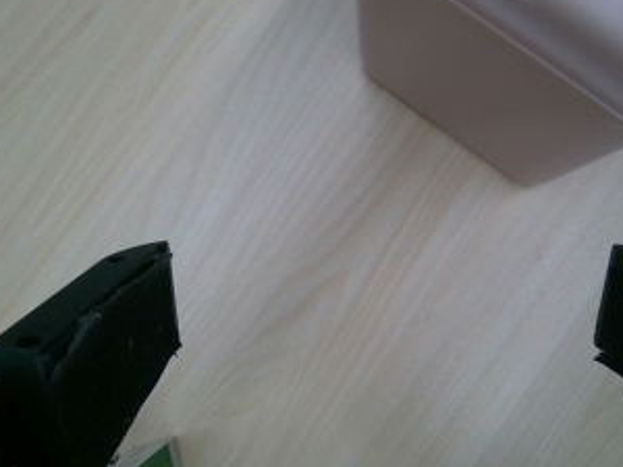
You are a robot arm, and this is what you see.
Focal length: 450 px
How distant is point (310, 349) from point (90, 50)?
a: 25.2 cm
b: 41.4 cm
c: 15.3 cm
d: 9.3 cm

a

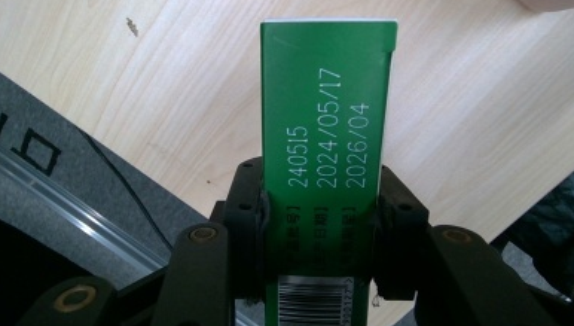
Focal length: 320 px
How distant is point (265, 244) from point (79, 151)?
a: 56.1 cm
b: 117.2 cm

b

